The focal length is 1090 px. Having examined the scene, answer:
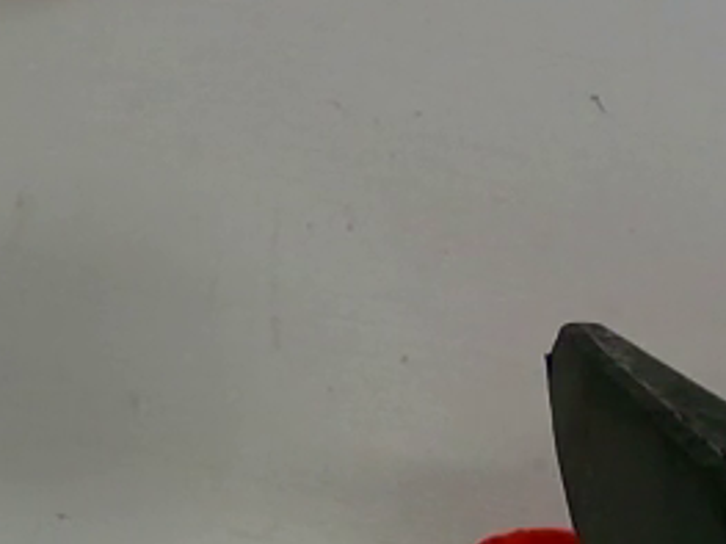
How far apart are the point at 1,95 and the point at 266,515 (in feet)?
0.71

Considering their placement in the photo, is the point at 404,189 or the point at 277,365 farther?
the point at 404,189

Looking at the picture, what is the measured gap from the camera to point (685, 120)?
531 millimetres

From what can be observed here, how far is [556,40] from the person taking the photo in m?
0.54

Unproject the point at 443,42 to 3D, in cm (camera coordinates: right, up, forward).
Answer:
(3.8, 11.1, 52.2)

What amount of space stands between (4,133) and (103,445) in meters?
0.14

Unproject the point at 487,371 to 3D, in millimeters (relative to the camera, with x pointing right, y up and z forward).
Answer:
(52, -41, 465)

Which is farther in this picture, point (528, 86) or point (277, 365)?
point (528, 86)

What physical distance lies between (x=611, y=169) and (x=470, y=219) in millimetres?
75

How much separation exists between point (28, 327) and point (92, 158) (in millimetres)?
81

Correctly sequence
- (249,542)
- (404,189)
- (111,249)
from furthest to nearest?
1. (404,189)
2. (111,249)
3. (249,542)

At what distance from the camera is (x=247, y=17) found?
0.51 metres

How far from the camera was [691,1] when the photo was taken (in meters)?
0.56

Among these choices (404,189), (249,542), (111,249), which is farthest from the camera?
(404,189)

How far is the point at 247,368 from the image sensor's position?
44.5cm

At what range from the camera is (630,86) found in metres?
0.53

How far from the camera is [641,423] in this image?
0.11 metres

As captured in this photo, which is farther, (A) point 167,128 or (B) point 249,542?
(A) point 167,128

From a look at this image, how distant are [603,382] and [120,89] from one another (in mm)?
389

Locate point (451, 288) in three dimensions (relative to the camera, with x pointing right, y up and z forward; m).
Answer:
(0.038, -0.007, 0.475)

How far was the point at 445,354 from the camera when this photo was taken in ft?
1.52

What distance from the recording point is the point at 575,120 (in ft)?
1.70

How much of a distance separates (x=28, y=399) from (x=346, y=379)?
0.421 ft
